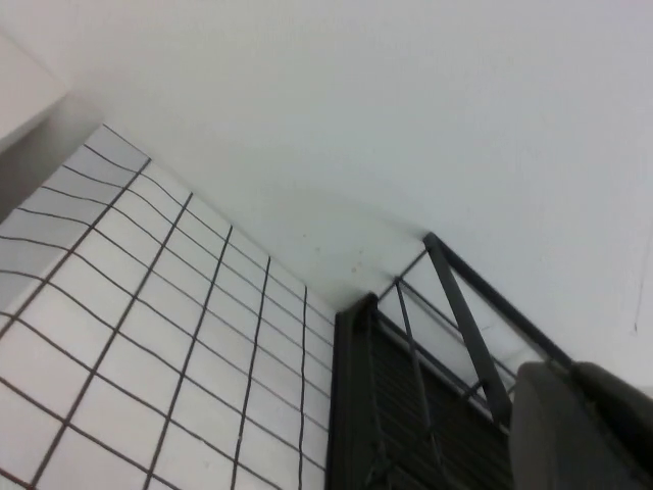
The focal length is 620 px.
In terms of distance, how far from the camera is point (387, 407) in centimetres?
50.2

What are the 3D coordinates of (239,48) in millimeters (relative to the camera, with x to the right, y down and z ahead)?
(-69, -156, 480)

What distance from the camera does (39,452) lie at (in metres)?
0.263

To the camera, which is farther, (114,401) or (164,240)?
(164,240)

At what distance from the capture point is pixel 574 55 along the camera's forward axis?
469 millimetres

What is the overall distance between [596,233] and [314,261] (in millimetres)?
250

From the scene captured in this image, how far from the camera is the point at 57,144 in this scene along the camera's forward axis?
523mm

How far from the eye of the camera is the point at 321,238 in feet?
1.839

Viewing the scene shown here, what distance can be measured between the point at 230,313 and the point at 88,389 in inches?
6.02

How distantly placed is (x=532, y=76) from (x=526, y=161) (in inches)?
2.80

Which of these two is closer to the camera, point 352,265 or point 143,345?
point 143,345

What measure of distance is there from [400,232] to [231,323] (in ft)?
0.617

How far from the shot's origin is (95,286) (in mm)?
361

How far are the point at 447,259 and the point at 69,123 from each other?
34.4 centimetres

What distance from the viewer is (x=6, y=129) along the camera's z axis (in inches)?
15.94

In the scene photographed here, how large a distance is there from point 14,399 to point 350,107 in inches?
12.90

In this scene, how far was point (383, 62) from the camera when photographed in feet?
1.573

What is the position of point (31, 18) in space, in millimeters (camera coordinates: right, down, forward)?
(-227, -177, 476)

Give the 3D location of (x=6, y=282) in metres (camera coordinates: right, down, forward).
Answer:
(-0.166, 0.016, 0.323)

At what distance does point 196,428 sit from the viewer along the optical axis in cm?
34.1

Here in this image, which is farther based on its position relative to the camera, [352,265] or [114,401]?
[352,265]
